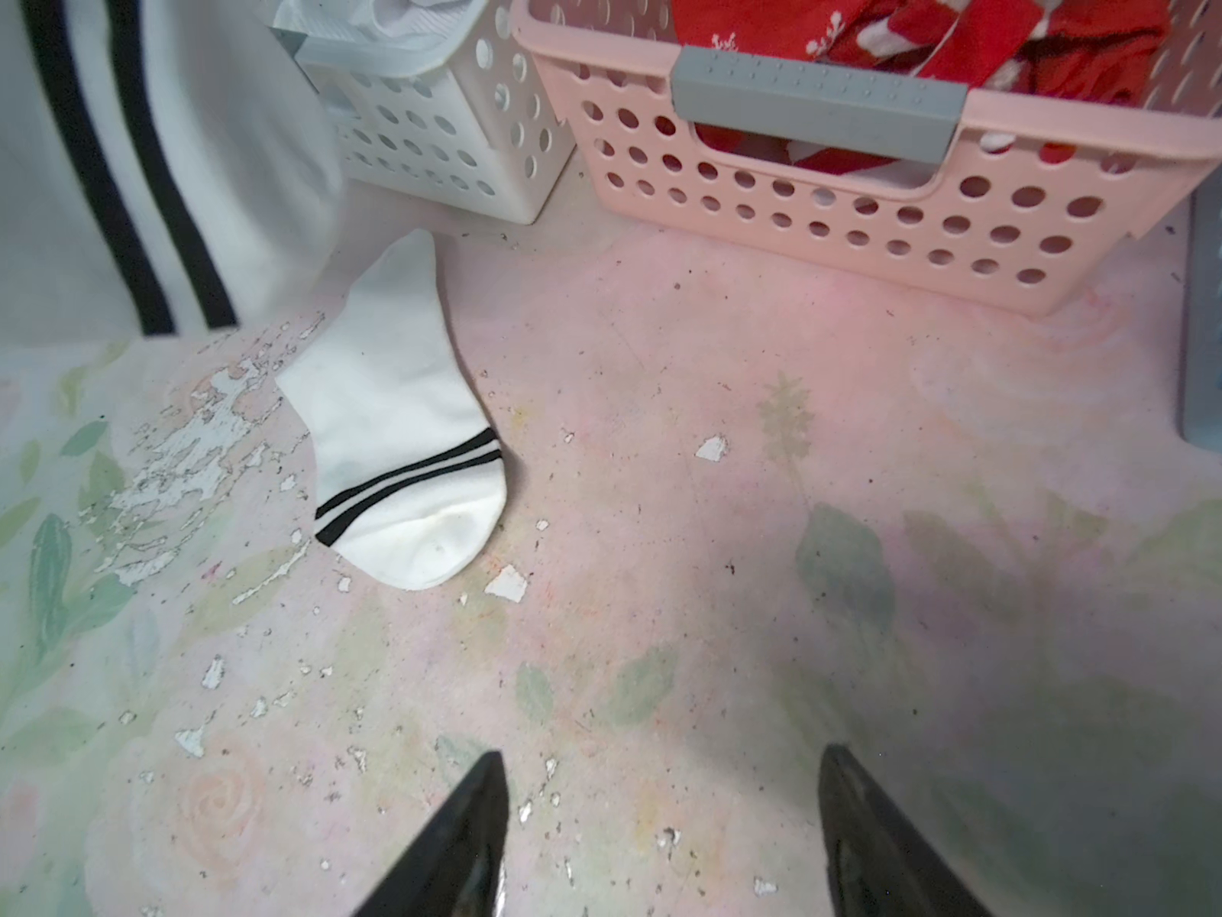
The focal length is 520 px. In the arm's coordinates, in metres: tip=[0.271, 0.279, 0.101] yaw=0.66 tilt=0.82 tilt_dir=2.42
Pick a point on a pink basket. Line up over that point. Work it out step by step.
Pink basket: pixel (783, 215)
Where the gripper would land: (699, 724)
Gap right in the picture ≈ 0.040 m
Gap up in the picture ≈ 0.177 m
Picture right, in the arm's axes = (cos(yaw), sin(yaw)) = (cos(0.66), sin(0.66)) = (0.790, 0.613)
Picture up, in the arm's axes = (-sin(yaw), cos(yaw)) = (-0.613, 0.790)
Move = gap right · picture right + gap up · picture up = 0.040 · (0.790, 0.613) + 0.177 · (-0.613, 0.790) = (-0.077, 0.164) m
Target = tip + move = (0.271, 0.279) + (-0.077, 0.164) = (0.194, 0.443) m
Length of the move = √((-0.077)² + 0.164²) = 0.181 m
Already lined up (within 0.02 m)? 0.181 ≥ 0.02, so no
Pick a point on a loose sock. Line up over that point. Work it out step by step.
Loose sock: pixel (402, 445)
Where the gripper would land: (699, 724)
Gap right in the picture ≈ -0.131 m
Gap up in the picture ≈ 0.103 m
Picture right, in the arm's axes = (cos(yaw), sin(yaw)) = (cos(0.66), sin(0.66)) = (0.790, 0.613)
Picture up, in the arm's axes = (-sin(yaw), cos(yaw)) = (-0.613, 0.790)
Move = gap right · picture right + gap up · picture up = -0.131 · (0.790, 0.613) + 0.103 · (-0.613, 0.790) = (-0.167, 0.001) m
Target = tip + move = (0.271, 0.279) + (-0.167, 0.001) = (0.104, 0.280) m
Length of the move = √((-0.167)² + 0.001²) = 0.167 m
Already lined up (within 0.02 m)? 0.167 ≥ 0.02, so no
